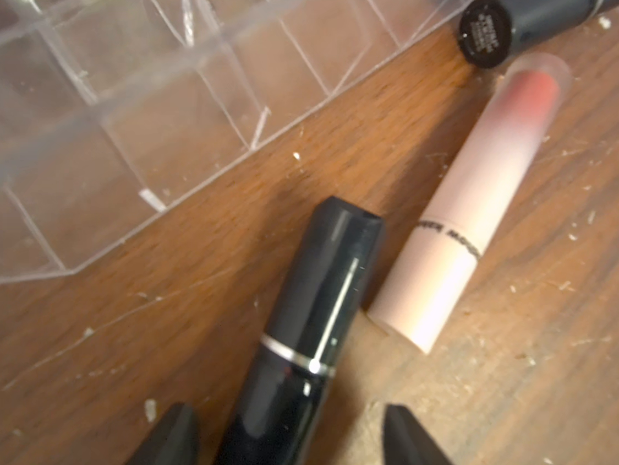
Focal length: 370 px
> After giving the photo a quarter turn to the right, is the gripper above or below the black lipstick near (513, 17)?
A. above B. below
A
> Turning the picture 90 degrees anticlockwise into portrait, which half would hold the black lipstick, the top or bottom?
A. top B. bottom
A
> Would nudging the beige tube a little to the left in the camera's view make the gap between the beige tube and the gripper larger or smaller?
A. smaller B. larger
A
